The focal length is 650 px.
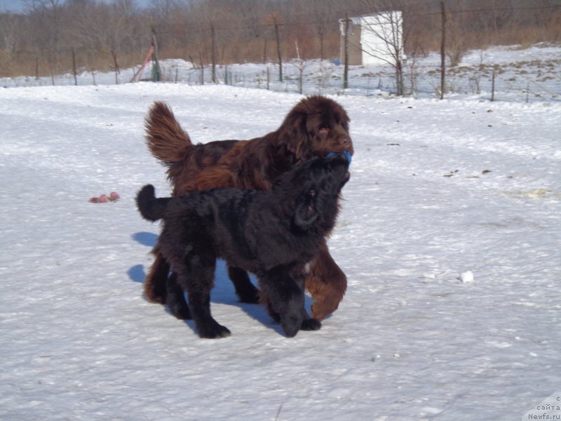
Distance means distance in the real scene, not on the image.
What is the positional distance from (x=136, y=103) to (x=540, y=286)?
18303 millimetres

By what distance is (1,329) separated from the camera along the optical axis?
474 cm

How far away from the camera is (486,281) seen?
20.0 ft

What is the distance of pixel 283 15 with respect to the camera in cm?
6675

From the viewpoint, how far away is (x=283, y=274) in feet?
15.1

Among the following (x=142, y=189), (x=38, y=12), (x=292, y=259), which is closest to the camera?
(x=292, y=259)

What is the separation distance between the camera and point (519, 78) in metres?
26.8

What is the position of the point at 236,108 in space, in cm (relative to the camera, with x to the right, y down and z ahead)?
(-133, -311, 1967)

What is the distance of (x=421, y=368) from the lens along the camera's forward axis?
3951mm

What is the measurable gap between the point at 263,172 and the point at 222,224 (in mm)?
613

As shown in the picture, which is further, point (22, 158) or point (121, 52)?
point (121, 52)

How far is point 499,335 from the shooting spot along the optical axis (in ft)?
14.9

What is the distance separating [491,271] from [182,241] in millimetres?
3264

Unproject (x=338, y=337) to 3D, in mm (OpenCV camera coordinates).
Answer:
(412, 906, 4602)

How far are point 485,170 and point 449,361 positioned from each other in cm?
764

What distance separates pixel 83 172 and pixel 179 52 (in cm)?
3846

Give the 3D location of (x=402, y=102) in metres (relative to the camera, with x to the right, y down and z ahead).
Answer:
(3.70, -3.28, 19.55)

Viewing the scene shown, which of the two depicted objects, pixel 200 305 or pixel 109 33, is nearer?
pixel 200 305

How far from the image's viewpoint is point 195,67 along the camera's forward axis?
37594mm

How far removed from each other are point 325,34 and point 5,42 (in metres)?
36.6

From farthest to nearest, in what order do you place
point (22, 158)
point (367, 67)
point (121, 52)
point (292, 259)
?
point (121, 52), point (367, 67), point (22, 158), point (292, 259)

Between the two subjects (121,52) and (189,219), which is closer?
(189,219)

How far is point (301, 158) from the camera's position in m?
5.07
